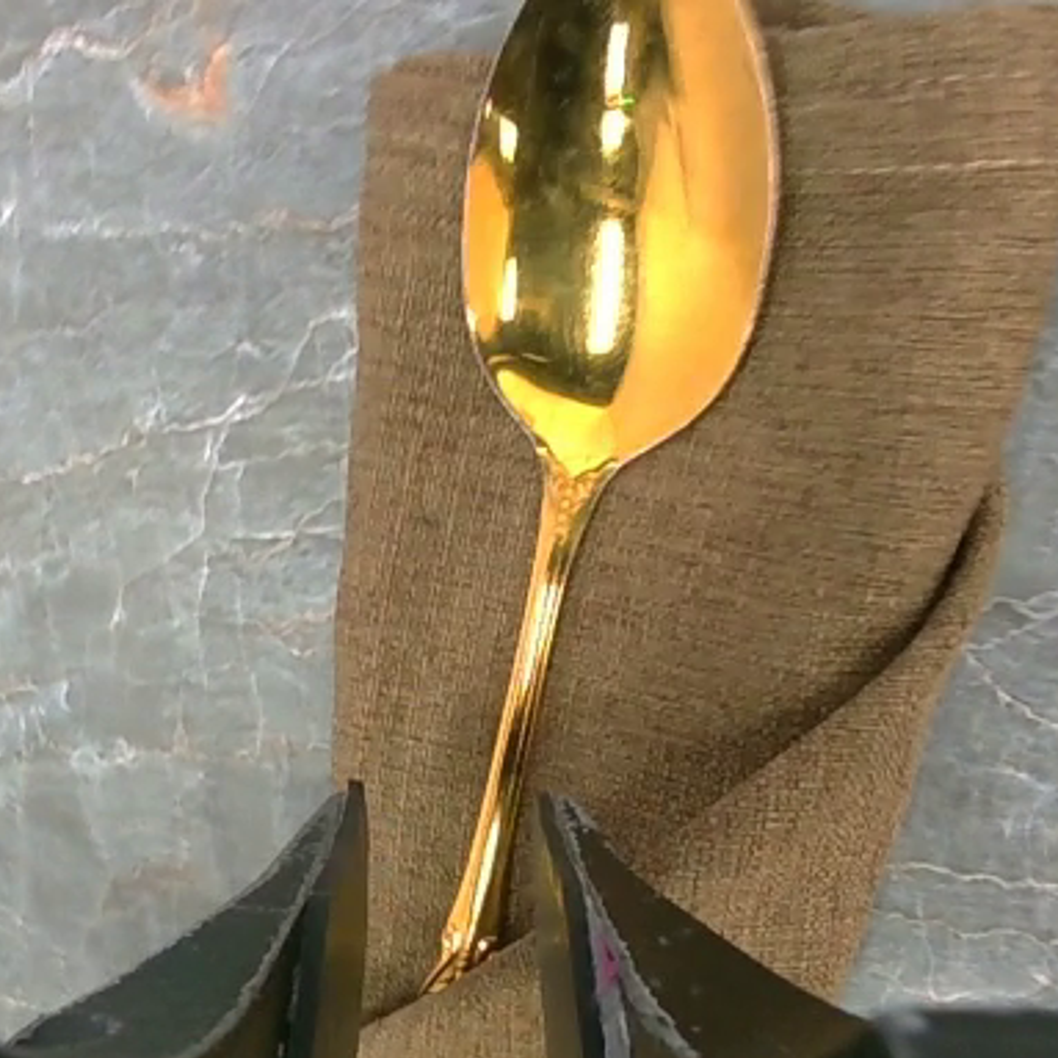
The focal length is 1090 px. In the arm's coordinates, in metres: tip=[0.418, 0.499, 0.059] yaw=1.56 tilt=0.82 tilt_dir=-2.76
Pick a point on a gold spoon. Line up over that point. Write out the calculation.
Gold spoon: at (620, 194)
Where the gripper would land: (512, 777)
Offset right in the picture: about 0.018 m
Offset up in the picture: about 0.085 m
Picture right, in the arm's axes = (cos(yaw), sin(yaw)) = (cos(1.56), sin(1.56)) = (0.011, 1.000)
Picture up, in the arm's axes = (-sin(yaw), cos(yaw)) = (-1.000, 0.011)
Move = offset right * picture right + offset up * picture up = 0.018 * (0.011, 1.000) + 0.085 * (-1.000, 0.011) = (-0.085, 0.019) m
Target = tip + move = (0.418, 0.499) + (-0.085, 0.019) = (0.333, 0.518) m
Distance to move = sqrt((-0.085)^2 + 0.019^2) = 0.087 m
Already lined up (within 0.02 m)? 0.087 >= 0.02, so no
